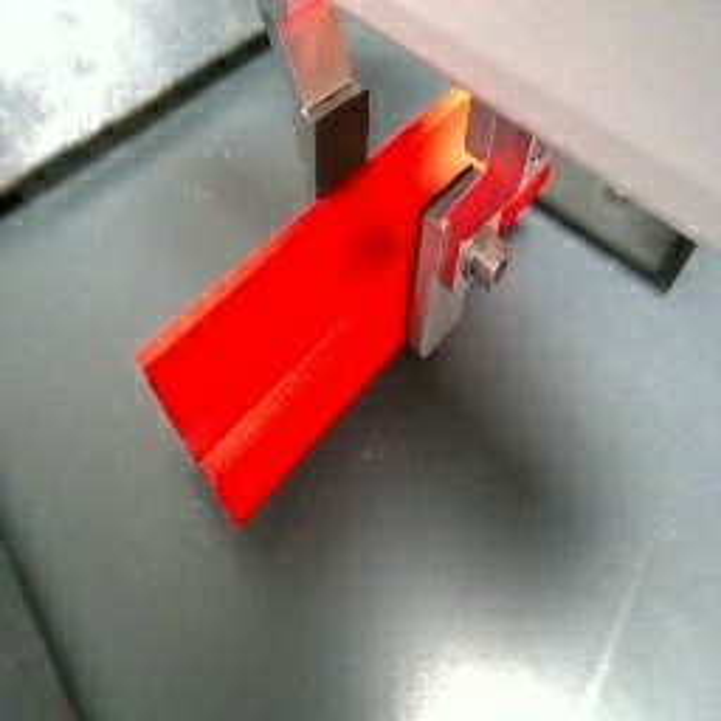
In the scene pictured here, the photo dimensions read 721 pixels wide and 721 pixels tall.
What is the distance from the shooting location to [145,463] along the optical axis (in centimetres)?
13.9

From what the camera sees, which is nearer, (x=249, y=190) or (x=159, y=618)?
(x=159, y=618)

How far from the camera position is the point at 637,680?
0.11 meters

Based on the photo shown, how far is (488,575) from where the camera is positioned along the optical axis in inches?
4.87

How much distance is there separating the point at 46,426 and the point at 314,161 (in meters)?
0.11

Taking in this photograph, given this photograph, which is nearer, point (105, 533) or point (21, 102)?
point (105, 533)

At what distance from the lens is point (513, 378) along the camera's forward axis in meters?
0.15

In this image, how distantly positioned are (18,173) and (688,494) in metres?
0.27

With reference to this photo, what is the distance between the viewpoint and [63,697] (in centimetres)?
10.3

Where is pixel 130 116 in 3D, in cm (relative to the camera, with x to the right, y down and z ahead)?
(-10.8, -9.1, 21.4)

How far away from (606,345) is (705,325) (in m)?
0.04

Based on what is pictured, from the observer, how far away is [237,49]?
24.3 cm

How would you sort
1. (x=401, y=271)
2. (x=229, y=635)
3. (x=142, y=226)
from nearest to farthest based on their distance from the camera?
1. (x=229, y=635)
2. (x=401, y=271)
3. (x=142, y=226)

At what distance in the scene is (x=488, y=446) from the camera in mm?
142

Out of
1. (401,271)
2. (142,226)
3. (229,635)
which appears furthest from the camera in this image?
(142,226)

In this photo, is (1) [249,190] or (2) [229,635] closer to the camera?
(2) [229,635]

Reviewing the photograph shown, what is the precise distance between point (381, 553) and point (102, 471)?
0.291 ft

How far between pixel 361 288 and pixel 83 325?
106mm

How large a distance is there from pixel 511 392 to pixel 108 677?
0.13 metres

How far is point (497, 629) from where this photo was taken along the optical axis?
0.385 feet

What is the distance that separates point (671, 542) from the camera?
128mm

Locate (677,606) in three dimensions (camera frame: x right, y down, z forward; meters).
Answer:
(0.089, 0.050, 0.120)

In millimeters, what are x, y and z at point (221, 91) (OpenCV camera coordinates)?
(-71, -111, 238)
